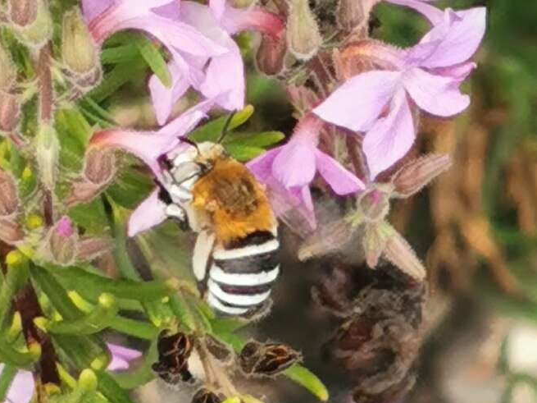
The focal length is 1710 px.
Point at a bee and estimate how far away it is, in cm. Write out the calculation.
Pixel: (225, 226)
Edge pixels: (188, 141), (259, 313)
Span in pixels = √((259 − 188)² + (313 − 141)²) = 186 px
Real span ≈ 1.3 cm
Depth = focal length × real span ÷ span in pixels = 1710 × 1.3 ÷ 186 = 12.0 cm
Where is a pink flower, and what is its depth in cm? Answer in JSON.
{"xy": [149, 157], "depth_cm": 11.7}
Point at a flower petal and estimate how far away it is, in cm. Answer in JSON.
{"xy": [360, 99], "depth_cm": 11.2}
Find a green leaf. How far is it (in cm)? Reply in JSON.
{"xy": [107, 285], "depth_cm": 12.6}
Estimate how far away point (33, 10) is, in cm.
10.5
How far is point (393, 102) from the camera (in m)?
0.115
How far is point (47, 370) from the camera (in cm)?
12.7
